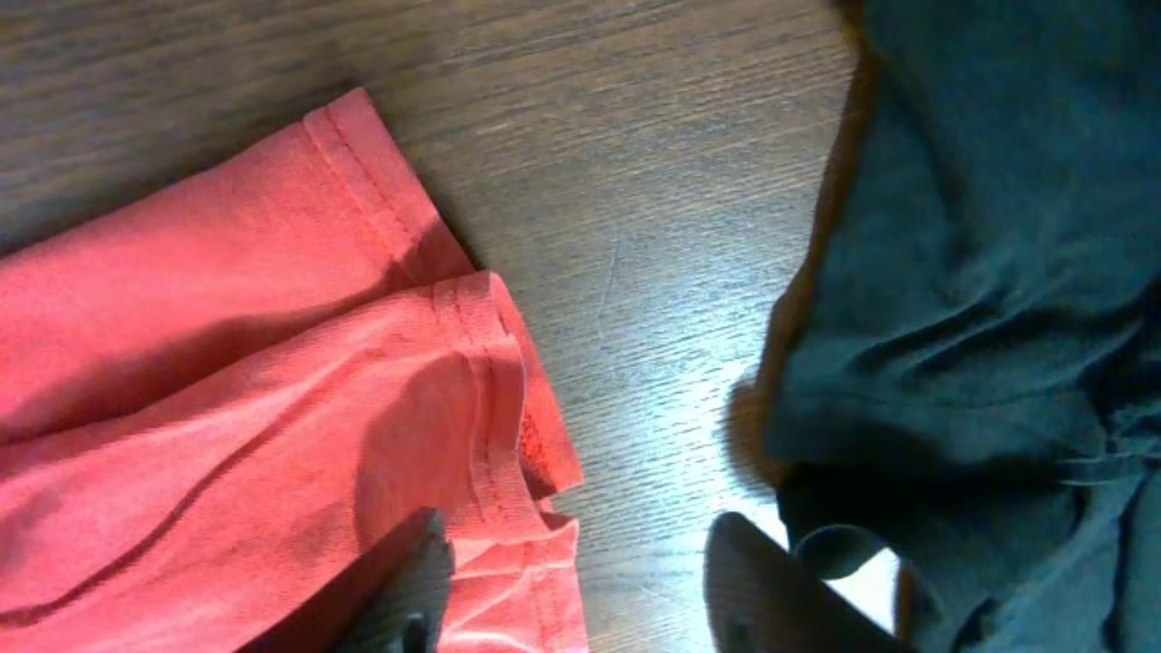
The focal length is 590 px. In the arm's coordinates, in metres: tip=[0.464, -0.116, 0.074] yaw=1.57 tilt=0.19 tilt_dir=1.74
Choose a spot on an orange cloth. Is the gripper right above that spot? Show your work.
Orange cloth: pixel (276, 389)
Where the gripper would land: (532, 374)
Offset right in the picture ≈ -0.061 m
Offset up in the picture ≈ 0.000 m
Picture right, in the arm's axes = (cos(yaw), sin(yaw)) = (cos(1.57), sin(1.57)) = (0.001, 1.000)
Picture up, in the arm's axes = (-sin(yaw), cos(yaw)) = (-1.000, 0.001)
Move = offset right · picture right + offset up · picture up = -0.061 · (0.001, 1.000) + 0.000 · (-1.000, 0.001) = (0.000, -0.061) m
Target = tip + move = (0.464, -0.116) + (0.000, -0.061) = (0.464, -0.177) m
Distance to move = √(0.000² + (-0.061)²) = 0.061 m
Lined up (within 0.02 m)? 0.061 ≥ 0.02, so no
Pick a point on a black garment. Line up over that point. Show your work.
Black garment: pixel (965, 416)
Where the gripper would land: (532, 374)
Offset right in the picture ≈ 0.132 m
Offset up in the picture ≈ -0.026 m
Picture right, in the arm's axes = (cos(yaw), sin(yaw)) = (cos(1.57), sin(1.57)) = (0.001, 1.000)
Picture up, in the arm's axes = (-sin(yaw), cos(yaw)) = (-1.000, 0.001)
Move = offset right · picture right + offset up · picture up = 0.132 · (0.001, 1.000) + (-0.026) · (-1.000, 0.001) = (0.026, 0.132) m
Target = tip + move = (0.464, -0.116) + (0.026, 0.132) = (0.490, 0.016) m
Distance to move = √(0.026² + 0.132²) = 0.135 m
Lined up before moving (within 0.02 m)? 0.135 ≥ 0.02, so no
